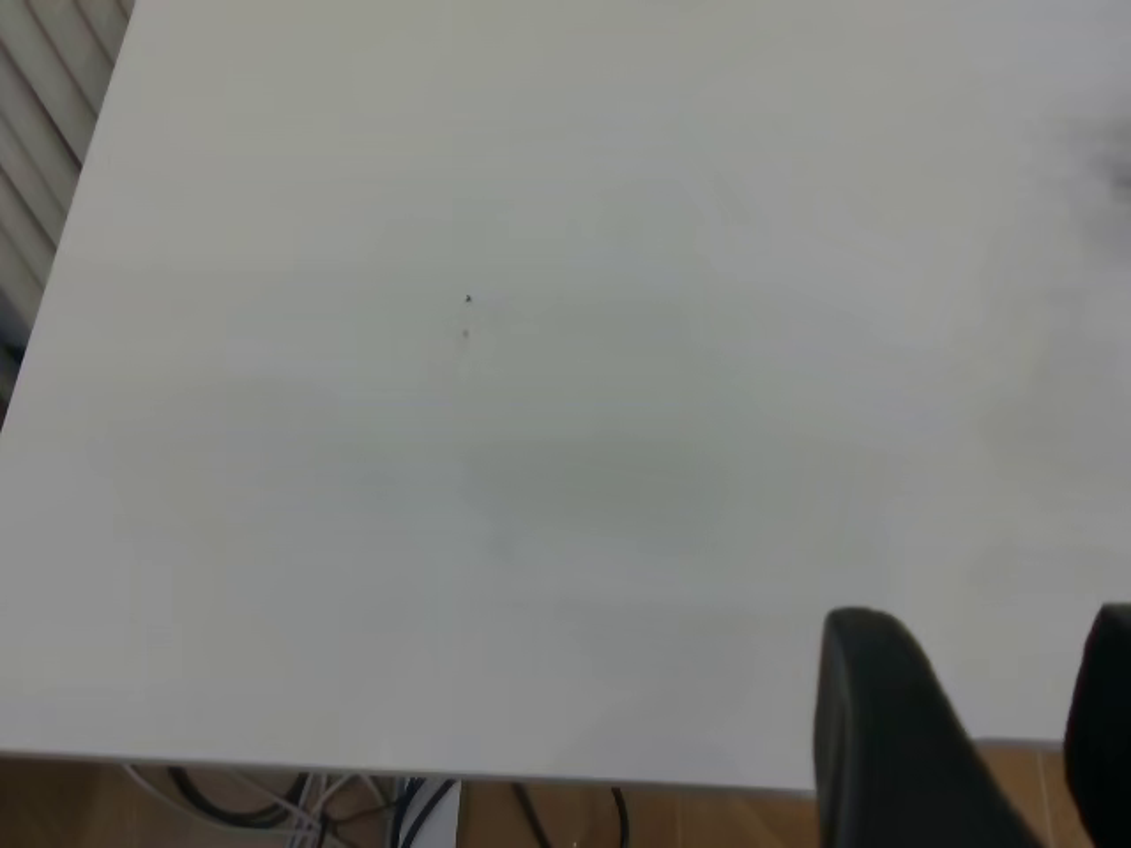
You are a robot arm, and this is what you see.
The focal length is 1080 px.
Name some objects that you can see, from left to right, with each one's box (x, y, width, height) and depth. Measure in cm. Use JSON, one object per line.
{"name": "white radiator", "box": [0, 0, 134, 346], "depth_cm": 72.0}
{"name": "black cable", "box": [168, 767, 141, 62], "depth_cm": 146.6}

